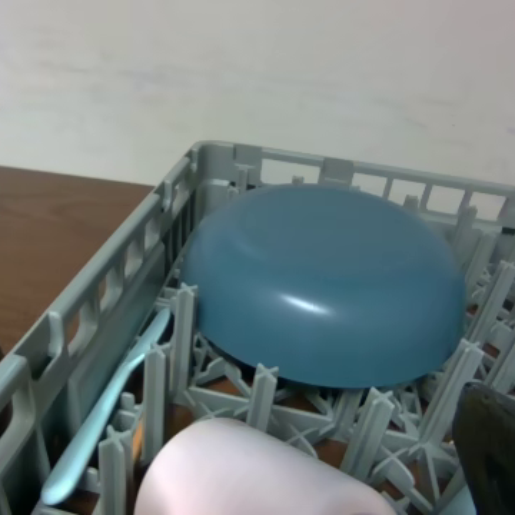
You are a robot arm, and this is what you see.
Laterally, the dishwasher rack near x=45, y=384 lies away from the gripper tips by eighty-three millimetres left.
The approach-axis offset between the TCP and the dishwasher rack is one hundred four millimetres.
